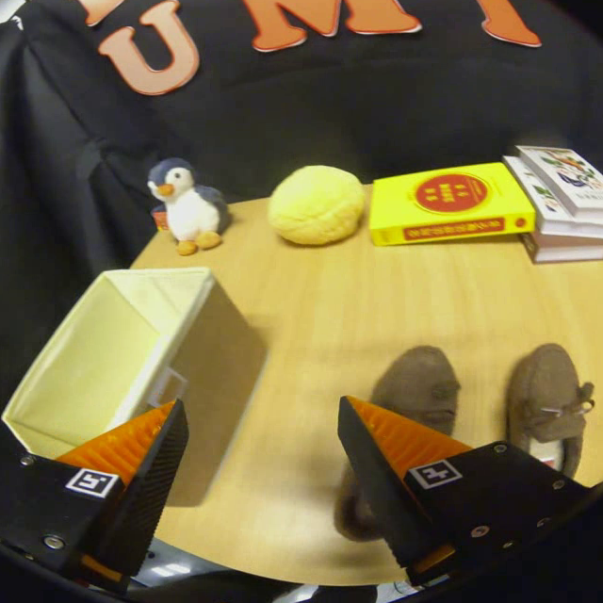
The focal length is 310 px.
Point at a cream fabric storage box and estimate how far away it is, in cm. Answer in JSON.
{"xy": [177, 354], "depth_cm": 24.3}
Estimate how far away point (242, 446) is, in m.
0.31
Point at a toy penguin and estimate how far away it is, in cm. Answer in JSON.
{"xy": [198, 211], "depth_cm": 61.7}
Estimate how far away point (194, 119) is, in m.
0.73
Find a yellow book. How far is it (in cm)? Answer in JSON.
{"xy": [462, 202], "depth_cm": 40.1}
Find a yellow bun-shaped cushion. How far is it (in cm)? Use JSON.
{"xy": [315, 206], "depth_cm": 47.2}
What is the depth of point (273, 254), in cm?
55.8
